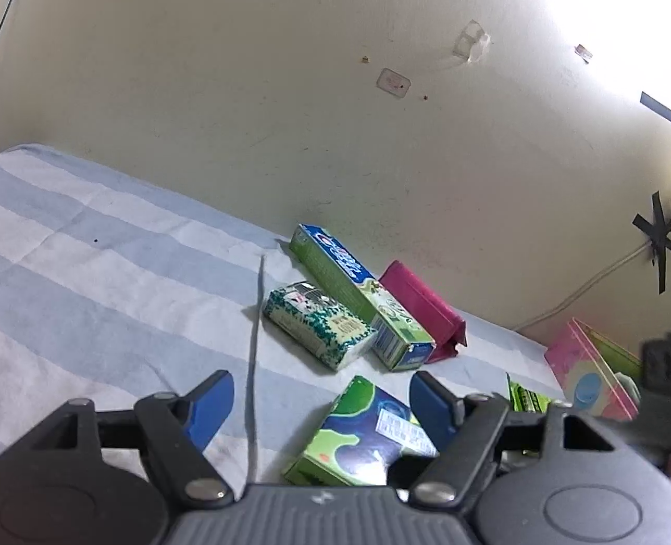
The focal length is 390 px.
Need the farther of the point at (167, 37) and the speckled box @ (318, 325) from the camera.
The point at (167, 37).
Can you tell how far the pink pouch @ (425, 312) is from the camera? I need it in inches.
Roughly 14.4 inches.
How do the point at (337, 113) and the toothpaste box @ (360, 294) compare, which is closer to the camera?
The toothpaste box @ (360, 294).
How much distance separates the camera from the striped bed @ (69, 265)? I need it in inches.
Roughly 9.7 inches.
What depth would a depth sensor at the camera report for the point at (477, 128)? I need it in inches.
Roughly 16.4 inches.
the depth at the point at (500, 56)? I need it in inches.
Roughly 14.8 inches.
